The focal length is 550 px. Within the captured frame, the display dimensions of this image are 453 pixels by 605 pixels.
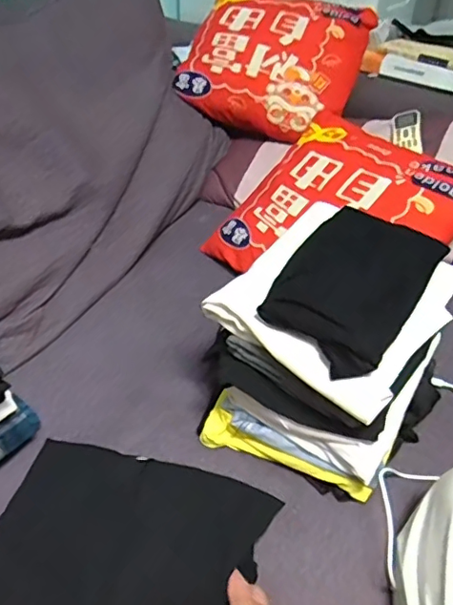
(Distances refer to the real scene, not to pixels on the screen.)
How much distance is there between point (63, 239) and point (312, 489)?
0.535 m

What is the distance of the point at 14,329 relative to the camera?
811 millimetres

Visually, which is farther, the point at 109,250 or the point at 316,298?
the point at 109,250

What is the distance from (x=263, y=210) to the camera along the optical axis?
3.082ft

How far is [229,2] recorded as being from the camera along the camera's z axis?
1164 mm

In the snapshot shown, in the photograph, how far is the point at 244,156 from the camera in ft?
3.733

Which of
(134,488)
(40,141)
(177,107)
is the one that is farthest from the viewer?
(177,107)

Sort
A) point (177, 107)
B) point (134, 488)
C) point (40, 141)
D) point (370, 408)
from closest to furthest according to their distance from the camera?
point (370, 408) < point (134, 488) < point (40, 141) < point (177, 107)

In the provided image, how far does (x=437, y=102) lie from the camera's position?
42.56 inches

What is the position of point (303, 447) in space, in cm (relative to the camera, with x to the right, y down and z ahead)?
(9.2, 17.3, 64.9)

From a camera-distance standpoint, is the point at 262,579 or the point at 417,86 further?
the point at 417,86

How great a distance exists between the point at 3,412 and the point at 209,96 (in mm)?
734

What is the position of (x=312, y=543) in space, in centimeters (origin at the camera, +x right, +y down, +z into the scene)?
(9.6, 27.0, 60.5)

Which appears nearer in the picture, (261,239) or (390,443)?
(390,443)

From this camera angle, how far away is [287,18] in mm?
1097

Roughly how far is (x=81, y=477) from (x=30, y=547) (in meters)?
0.090

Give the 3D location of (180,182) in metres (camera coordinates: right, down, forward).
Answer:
(-0.090, -0.236, 1.087)

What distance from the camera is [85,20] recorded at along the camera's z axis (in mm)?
1001

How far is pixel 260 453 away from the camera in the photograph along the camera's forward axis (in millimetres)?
691

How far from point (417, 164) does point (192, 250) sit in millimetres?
414

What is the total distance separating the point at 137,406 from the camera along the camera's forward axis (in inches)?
30.71

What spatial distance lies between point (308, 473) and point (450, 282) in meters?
0.300

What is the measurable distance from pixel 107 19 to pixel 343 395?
0.844m
